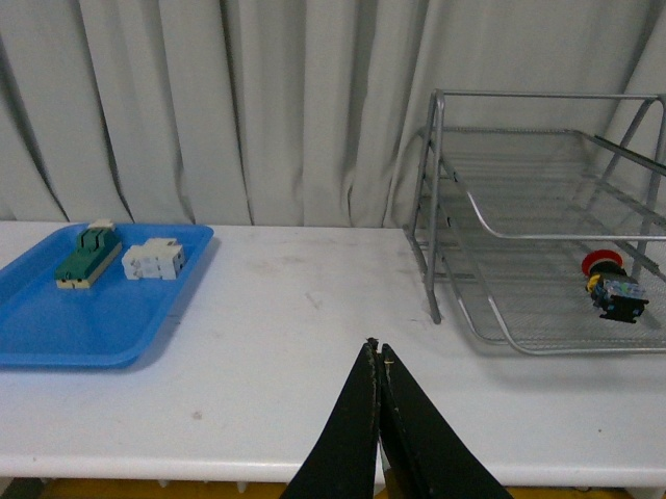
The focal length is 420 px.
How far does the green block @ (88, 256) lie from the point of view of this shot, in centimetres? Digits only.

59.5

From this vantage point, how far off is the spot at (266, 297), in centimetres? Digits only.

56.7

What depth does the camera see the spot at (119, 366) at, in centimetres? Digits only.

43.4

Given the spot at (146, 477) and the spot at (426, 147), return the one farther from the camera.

spot at (426, 147)

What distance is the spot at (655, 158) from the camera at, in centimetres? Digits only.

57.6

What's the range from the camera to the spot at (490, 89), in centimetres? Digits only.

60.4

